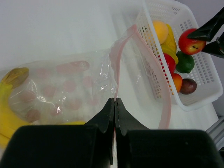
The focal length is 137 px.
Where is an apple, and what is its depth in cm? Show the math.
Pixel: (191, 42)
Opposite edges: (183, 32), (198, 52)
Span in the image = sqrt((198 - 183)^2 + (52 - 32)^2) = 25 px
True span: about 7.7 cm
Distance = focal length * true span / span in the image = 137 * 7.7 / 25 = 42.2 cm
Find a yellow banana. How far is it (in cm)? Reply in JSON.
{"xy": [7, 115], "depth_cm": 23.9}
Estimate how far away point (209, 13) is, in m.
0.577
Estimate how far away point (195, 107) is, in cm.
35.6
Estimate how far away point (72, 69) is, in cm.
32.9
